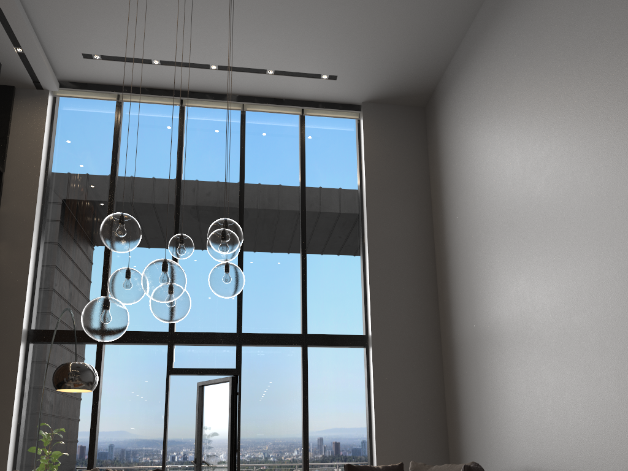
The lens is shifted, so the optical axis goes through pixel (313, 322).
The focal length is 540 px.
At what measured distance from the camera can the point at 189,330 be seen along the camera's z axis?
6.97 m

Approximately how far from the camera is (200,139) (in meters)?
7.61

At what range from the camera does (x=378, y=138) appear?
25.4 feet

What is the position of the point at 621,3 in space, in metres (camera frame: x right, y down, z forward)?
(2.23, -2.31, 3.89)

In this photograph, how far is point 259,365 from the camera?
700 cm

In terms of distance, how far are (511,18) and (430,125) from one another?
7.59 ft

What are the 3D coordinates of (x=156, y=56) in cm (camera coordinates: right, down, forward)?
(-201, -341, 685)

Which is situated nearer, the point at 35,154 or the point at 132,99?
the point at 35,154

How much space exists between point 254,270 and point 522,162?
11.9 feet

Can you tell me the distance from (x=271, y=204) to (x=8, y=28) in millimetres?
3631

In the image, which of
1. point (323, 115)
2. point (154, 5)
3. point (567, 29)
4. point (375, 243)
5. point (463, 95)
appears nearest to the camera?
point (567, 29)

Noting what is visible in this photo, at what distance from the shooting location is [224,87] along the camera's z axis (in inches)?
294

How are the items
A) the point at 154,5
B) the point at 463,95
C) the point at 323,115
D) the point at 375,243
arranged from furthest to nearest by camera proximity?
the point at 323,115, the point at 375,243, the point at 463,95, the point at 154,5

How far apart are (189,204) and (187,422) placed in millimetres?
17655

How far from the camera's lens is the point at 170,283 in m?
2.82

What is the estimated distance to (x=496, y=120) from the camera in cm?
574

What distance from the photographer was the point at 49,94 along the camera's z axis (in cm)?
716

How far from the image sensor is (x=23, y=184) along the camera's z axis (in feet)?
22.4

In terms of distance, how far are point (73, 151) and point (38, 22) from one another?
1559mm

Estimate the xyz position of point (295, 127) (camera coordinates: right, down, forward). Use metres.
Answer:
(-0.27, -2.87, 7.88)

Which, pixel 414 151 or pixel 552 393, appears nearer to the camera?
pixel 552 393

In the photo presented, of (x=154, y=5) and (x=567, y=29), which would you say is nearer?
(x=567, y=29)

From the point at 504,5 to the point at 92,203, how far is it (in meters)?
5.47
